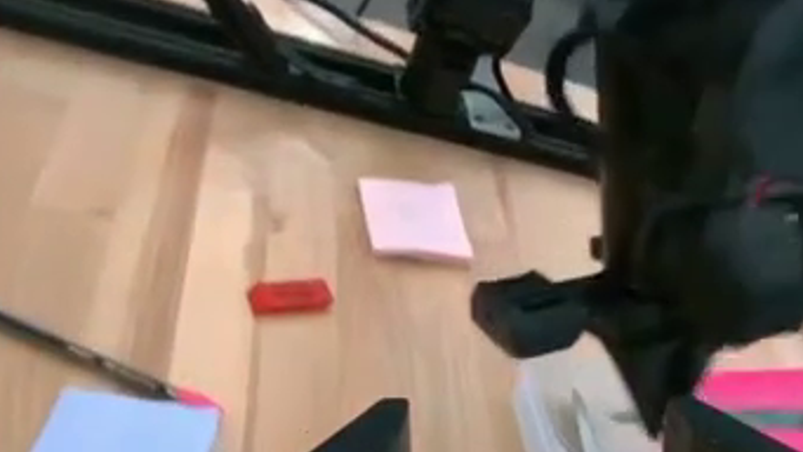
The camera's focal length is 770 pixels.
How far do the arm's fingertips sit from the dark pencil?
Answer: 33.3 cm away.
